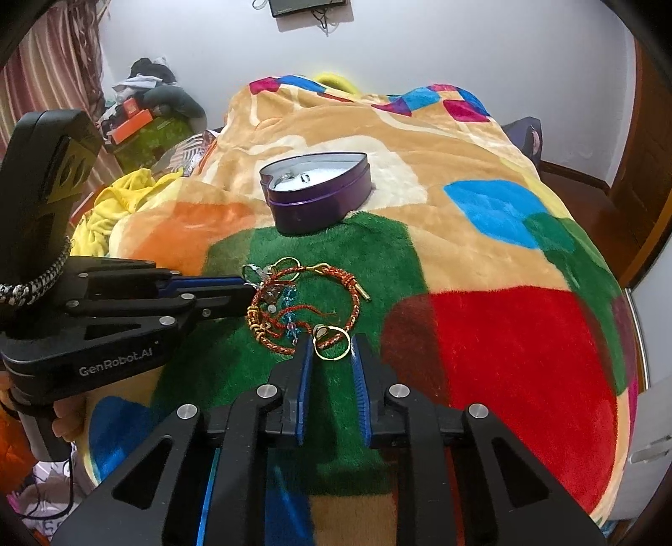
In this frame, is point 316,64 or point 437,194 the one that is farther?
point 316,64

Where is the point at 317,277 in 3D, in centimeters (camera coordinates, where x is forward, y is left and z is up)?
(16.0, 0.6, 0.0)

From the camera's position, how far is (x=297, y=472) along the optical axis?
0.088 meters

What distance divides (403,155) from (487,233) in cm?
15.1

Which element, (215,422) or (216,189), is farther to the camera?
(216,189)

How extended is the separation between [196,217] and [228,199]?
0.122ft

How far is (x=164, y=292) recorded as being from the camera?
12.9 cm

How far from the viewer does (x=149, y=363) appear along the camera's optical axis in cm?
8.1

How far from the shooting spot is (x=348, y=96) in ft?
2.167

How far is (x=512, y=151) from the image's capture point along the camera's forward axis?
0.404 metres

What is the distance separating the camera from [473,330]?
0.377 feet

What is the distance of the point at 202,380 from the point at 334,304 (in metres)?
0.084

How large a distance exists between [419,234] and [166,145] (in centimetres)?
181.8

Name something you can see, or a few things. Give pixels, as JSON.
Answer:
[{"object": "gold ring", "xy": [334, 345]}]

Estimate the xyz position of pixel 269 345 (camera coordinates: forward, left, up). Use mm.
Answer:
(130, 30, -35)

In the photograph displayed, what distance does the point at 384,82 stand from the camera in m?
1.112

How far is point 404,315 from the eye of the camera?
13.1 centimetres

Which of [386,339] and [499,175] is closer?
[386,339]
